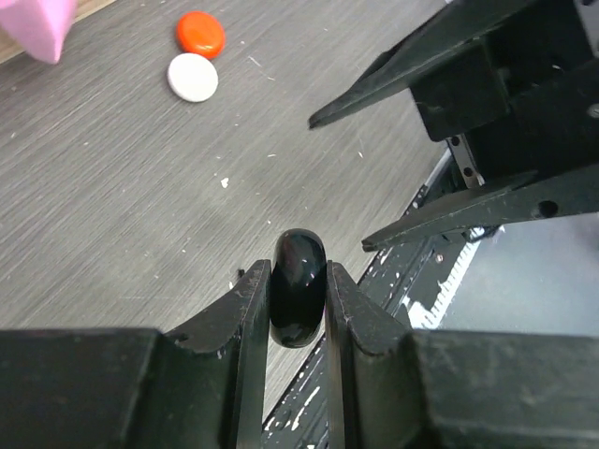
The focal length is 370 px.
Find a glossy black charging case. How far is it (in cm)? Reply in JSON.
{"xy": [299, 290], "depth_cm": 13.1}
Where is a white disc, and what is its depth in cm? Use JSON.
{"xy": [193, 77], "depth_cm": 37.0}
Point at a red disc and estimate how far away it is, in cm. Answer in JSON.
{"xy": [200, 33], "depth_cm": 37.7}
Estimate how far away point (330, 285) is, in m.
0.114
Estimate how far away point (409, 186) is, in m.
0.500
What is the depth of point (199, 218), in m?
0.366
